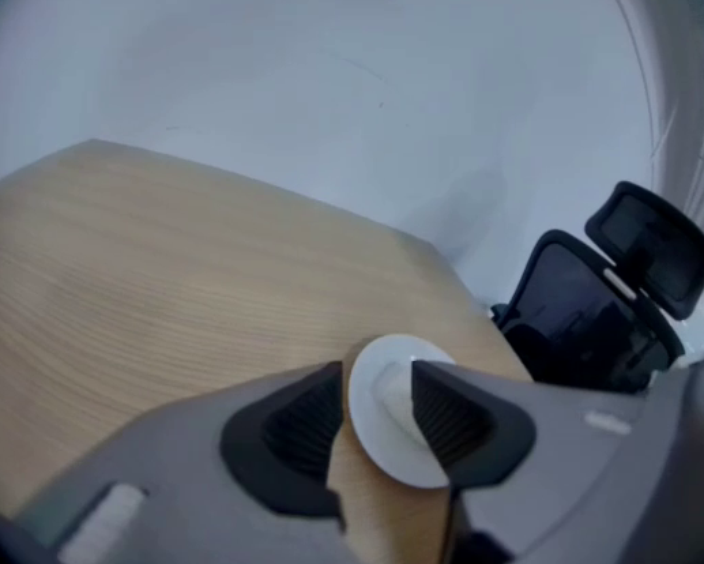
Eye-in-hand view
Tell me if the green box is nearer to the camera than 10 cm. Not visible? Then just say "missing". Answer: missing
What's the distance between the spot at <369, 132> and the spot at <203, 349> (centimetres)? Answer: 44.0 cm.
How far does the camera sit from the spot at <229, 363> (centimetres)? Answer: 14.3 cm.
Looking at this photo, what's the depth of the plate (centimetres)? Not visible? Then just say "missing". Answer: 17.8 cm.
